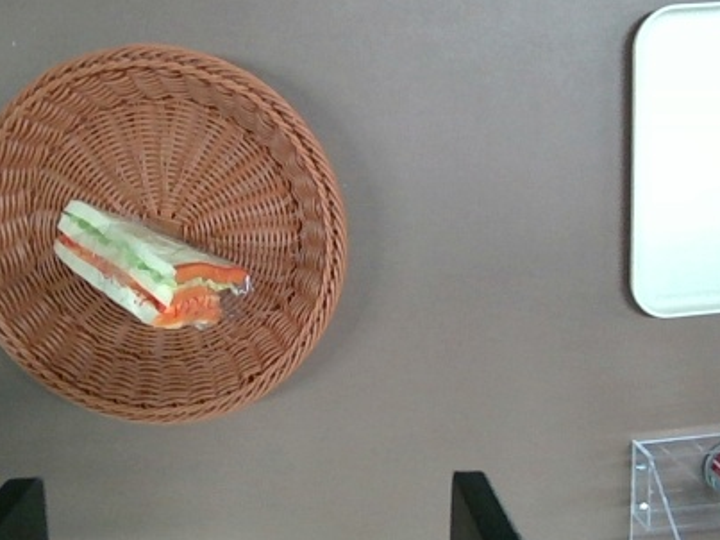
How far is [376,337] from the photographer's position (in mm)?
615

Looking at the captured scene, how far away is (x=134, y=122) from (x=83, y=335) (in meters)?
0.182

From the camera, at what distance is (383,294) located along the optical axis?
23.91 inches

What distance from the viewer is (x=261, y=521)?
2.110 feet

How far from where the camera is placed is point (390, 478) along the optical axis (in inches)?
25.37

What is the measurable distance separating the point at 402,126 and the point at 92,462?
1.324 ft

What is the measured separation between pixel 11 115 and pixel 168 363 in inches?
9.08

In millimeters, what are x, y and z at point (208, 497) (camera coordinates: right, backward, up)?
(-139, -634, -208)

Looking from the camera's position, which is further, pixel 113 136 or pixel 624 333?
pixel 624 333

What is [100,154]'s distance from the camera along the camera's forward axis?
55.6cm

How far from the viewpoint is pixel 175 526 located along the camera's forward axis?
2.091 feet

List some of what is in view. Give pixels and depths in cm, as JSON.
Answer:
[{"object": "round reddish-brown wicker basket", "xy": [154, 99], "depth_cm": 54.1}, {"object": "sandwich", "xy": [150, 265], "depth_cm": 49.9}]

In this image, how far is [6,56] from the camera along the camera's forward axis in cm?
54.3

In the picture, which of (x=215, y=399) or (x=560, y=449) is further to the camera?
(x=560, y=449)

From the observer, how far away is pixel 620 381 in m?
0.642

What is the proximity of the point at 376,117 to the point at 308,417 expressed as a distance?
0.271 m

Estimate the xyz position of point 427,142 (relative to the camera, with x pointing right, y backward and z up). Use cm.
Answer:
(5.7, -58.3, 10.8)

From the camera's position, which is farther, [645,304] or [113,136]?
[645,304]
